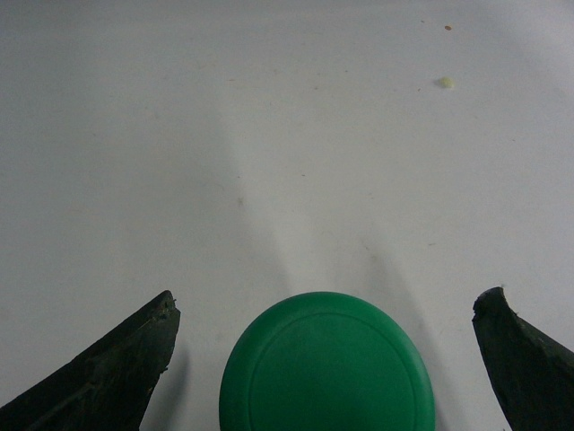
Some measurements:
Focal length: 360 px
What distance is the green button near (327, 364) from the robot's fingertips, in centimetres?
3.3 centimetres

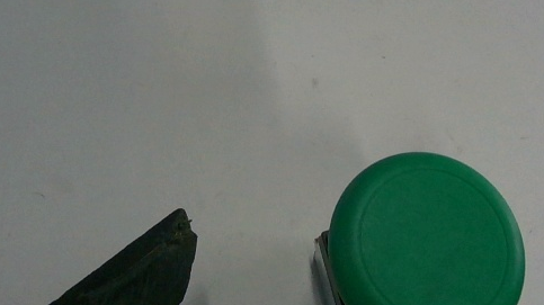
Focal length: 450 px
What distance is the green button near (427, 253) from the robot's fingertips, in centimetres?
1.9 centimetres

